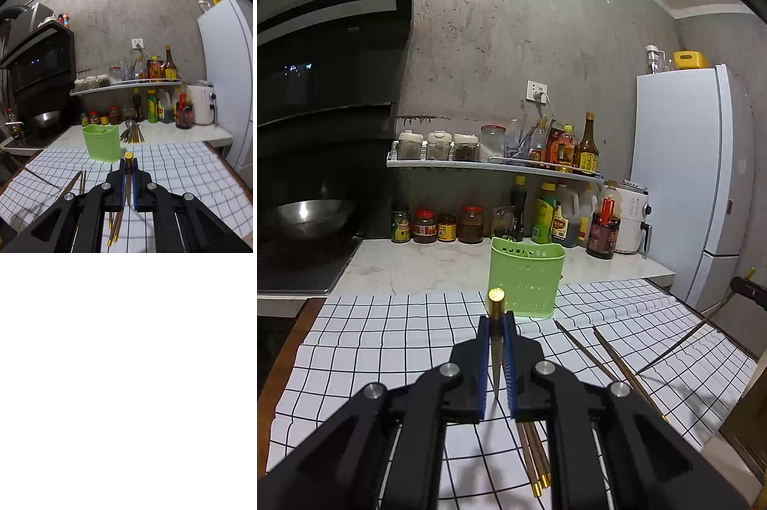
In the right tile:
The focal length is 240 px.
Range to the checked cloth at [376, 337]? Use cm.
33.0 cm from the camera.
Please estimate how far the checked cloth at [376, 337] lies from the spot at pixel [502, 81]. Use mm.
912 mm or so.
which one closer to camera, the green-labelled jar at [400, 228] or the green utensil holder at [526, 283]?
The green utensil holder is in front.
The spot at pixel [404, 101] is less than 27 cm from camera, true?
No.
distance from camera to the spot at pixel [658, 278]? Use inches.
I'd estimate 31.0 in.
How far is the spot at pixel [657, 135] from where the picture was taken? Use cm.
Roughly 87.1 cm from the viewpoint.
